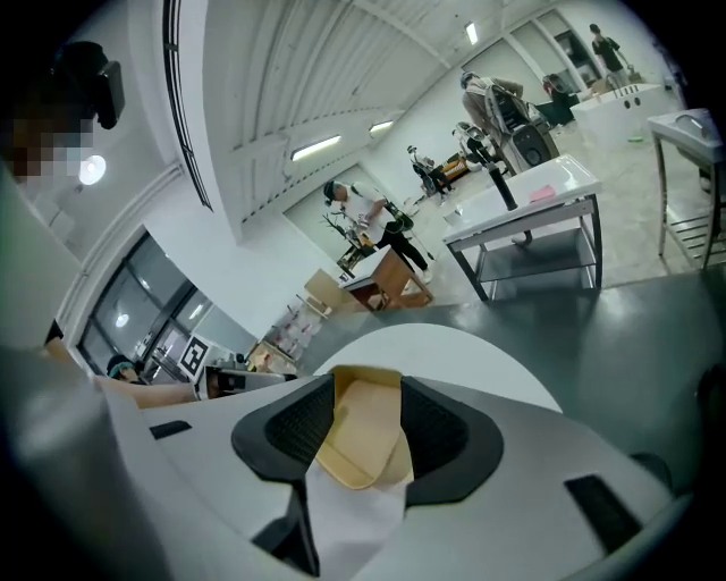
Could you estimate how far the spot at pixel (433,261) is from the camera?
Approximately 2.26 meters.
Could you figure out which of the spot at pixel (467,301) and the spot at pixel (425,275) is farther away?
The spot at pixel (425,275).
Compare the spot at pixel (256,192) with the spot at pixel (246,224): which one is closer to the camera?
The spot at pixel (256,192).
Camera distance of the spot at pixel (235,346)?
Approximately 2.86 meters.
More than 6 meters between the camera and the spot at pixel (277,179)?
No.
